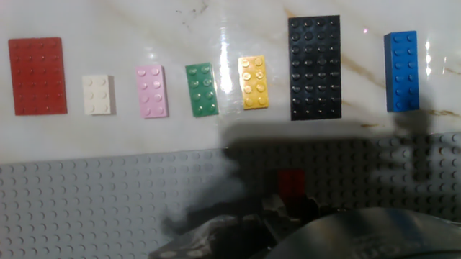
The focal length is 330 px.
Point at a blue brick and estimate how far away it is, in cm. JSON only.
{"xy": [400, 42], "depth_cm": 20.0}
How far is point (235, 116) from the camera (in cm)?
21.0
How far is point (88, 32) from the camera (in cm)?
20.5
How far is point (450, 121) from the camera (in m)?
0.21
